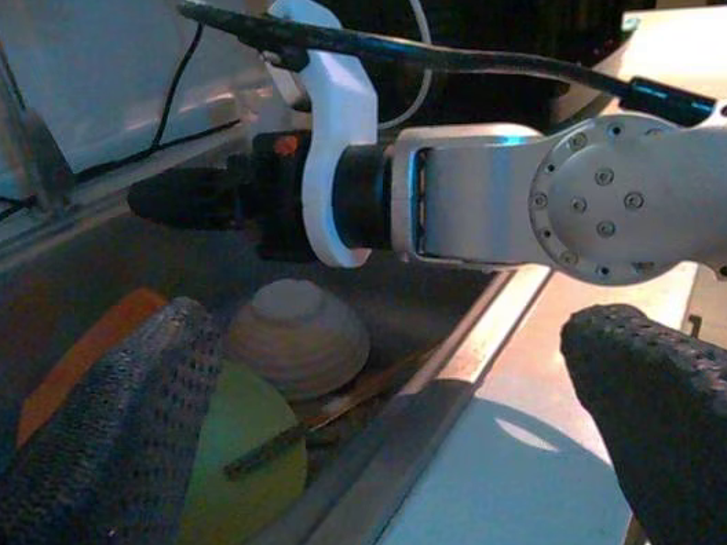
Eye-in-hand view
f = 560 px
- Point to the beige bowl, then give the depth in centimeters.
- (298,339), 53 cm
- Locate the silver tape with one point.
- I can't see the silver tape here.
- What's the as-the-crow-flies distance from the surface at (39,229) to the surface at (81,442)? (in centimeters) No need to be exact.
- roughly 49 cm
